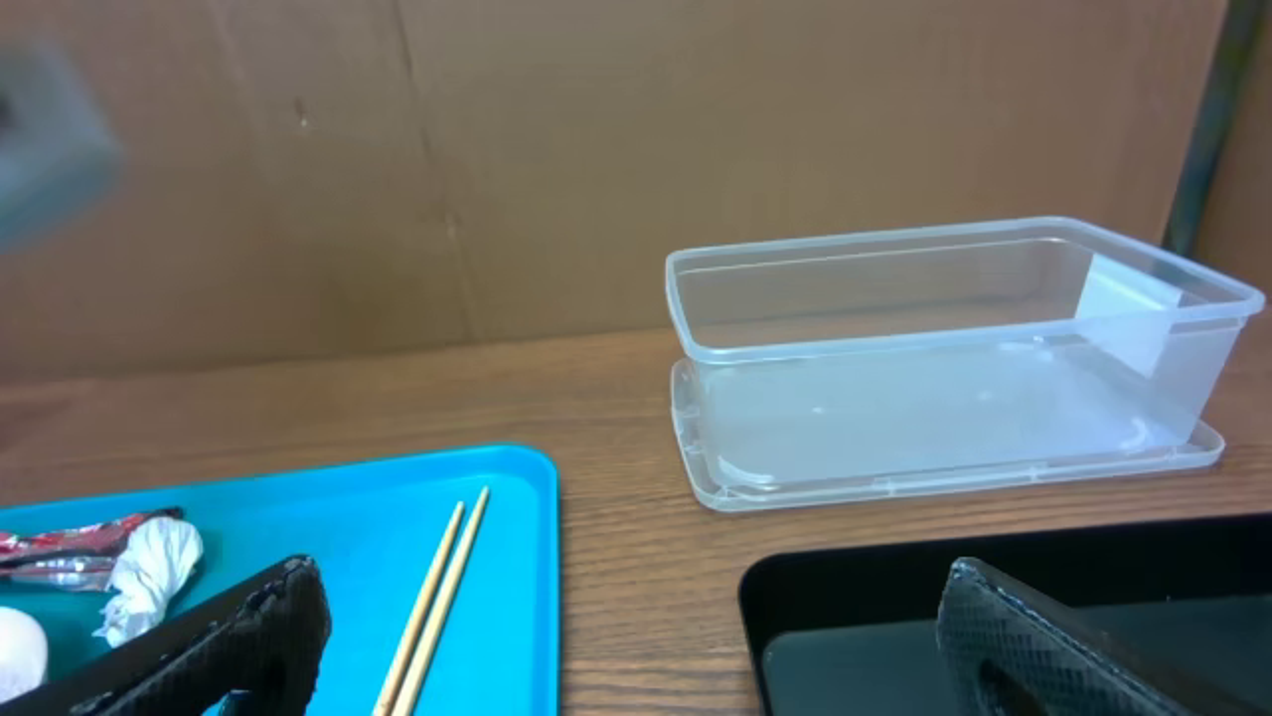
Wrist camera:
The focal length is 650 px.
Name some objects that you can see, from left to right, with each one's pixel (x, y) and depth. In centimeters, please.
red plastic wrapper: [84, 557]; 38.3 cm
crumpled white tissue: [161, 553]; 35.8 cm
blue tray: [372, 530]; 40.0 cm
wooden chopstick: [404, 649]; 30.7 cm
wooden chopstick: [414, 675]; 29.3 cm
clear plastic container: [1046, 349]; 36.6 cm

